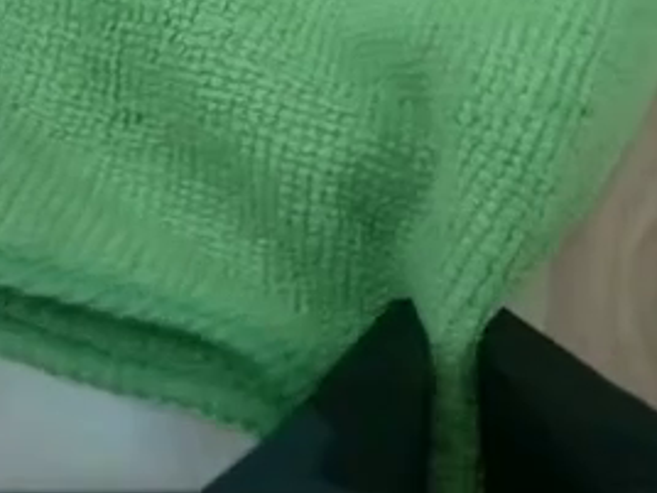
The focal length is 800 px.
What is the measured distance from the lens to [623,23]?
0.108 m

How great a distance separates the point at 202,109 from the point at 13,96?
0.028 metres

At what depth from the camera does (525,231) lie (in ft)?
0.328

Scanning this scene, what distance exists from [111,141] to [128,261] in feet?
0.059

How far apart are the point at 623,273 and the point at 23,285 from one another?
82 mm

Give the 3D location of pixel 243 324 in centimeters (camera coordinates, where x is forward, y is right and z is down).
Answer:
(10.6, -1.1, 1.0)

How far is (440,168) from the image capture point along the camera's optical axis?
0.103m

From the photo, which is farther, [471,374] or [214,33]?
[214,33]

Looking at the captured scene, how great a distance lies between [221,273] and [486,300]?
3.6 centimetres

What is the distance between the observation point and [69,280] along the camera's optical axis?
0.107 m

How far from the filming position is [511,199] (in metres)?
0.099

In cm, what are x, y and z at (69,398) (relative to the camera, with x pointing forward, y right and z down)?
(10.7, -3.4, 2.0)

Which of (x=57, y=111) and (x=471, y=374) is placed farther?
(x=57, y=111)

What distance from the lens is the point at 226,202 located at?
111mm

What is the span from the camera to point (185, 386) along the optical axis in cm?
10.6

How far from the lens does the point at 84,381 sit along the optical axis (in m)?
0.107

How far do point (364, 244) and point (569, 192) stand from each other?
29 millimetres

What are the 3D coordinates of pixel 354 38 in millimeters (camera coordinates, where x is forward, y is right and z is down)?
(113, 4, -30)

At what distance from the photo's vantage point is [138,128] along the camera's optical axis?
11.4 cm

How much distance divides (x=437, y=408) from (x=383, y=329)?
0.44 inches
